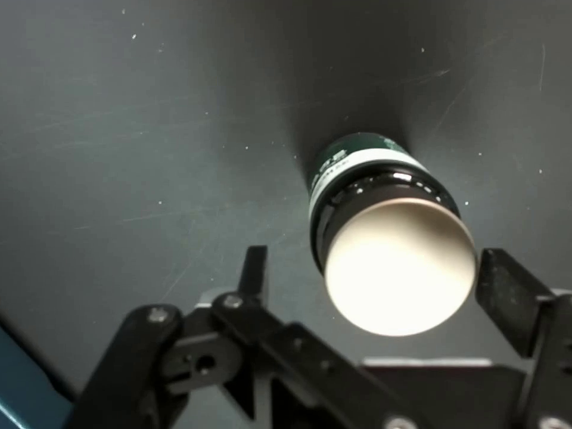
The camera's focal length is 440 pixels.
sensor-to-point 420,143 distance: 25.4 centimeters
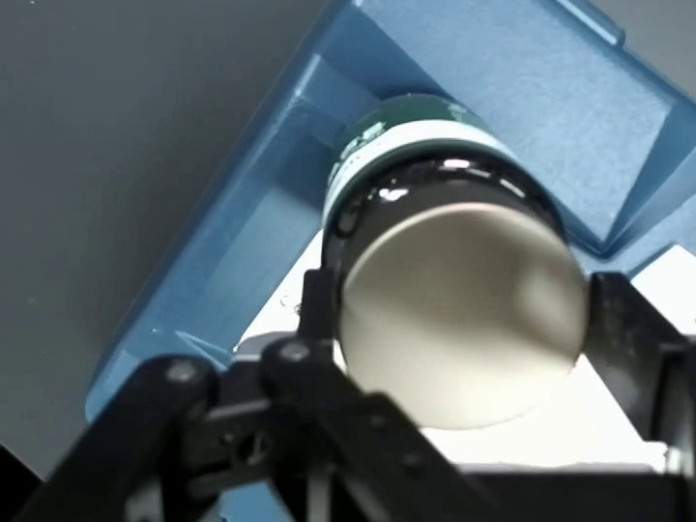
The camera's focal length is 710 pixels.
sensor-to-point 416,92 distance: 25.3 centimeters
